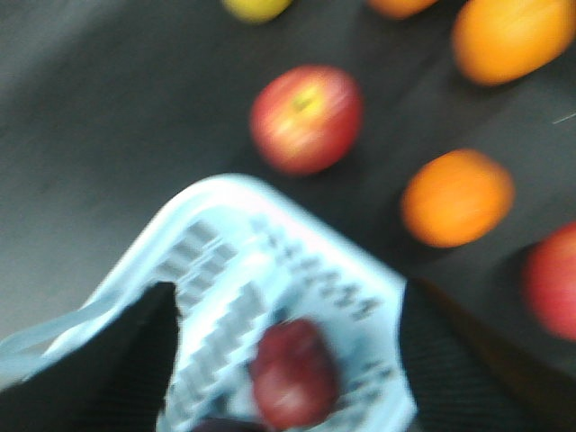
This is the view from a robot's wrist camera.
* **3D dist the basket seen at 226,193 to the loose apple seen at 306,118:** 5 inches
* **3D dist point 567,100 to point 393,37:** 8 inches
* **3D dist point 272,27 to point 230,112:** 5 inches
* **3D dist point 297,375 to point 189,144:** 11 inches
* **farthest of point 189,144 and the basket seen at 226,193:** point 189,144
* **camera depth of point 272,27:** 21 inches
